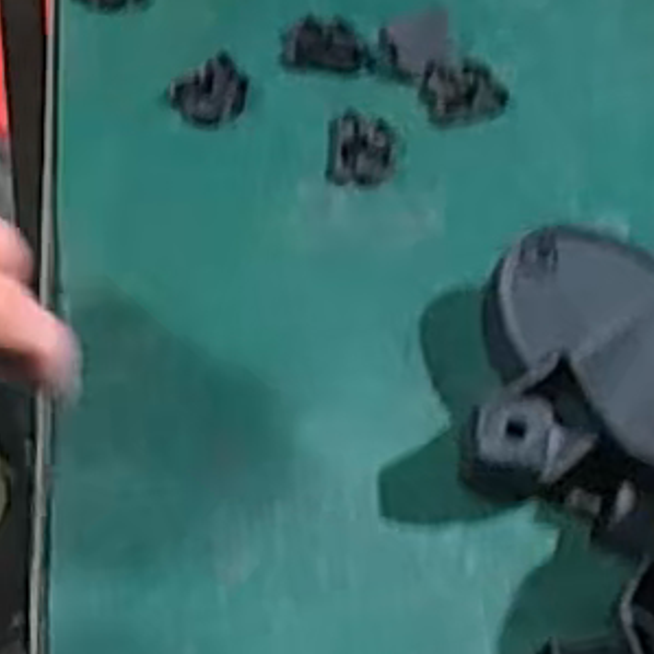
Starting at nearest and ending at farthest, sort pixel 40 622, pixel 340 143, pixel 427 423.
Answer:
pixel 40 622 → pixel 427 423 → pixel 340 143

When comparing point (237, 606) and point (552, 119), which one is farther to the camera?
point (552, 119)

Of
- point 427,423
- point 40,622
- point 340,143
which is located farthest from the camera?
point 340,143

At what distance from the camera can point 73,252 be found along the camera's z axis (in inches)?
18.67

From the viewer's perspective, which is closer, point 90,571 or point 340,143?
point 90,571

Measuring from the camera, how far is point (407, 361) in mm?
473

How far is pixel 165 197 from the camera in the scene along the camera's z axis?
1.608 ft

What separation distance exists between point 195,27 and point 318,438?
0.18 metres

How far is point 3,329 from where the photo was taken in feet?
1.15

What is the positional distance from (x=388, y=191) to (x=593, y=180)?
7.9 cm

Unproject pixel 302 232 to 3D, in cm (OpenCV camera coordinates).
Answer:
(-0.9, -3.5, 49.4)

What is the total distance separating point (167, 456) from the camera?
0.45 metres

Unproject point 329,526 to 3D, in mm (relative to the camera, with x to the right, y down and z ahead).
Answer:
(0, 67, 445)

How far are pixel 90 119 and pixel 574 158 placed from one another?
188 mm

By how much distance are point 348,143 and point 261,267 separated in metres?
0.07

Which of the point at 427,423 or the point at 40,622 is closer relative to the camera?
the point at 40,622

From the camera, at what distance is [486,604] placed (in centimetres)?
43.9

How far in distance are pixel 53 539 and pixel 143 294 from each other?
0.10 m

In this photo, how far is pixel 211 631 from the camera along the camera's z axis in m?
0.42

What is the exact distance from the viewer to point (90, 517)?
0.43m

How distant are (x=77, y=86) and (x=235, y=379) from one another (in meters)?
0.14

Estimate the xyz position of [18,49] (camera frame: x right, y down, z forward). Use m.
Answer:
(-0.125, -0.113, 0.522)

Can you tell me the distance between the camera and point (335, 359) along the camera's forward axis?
1.544 feet
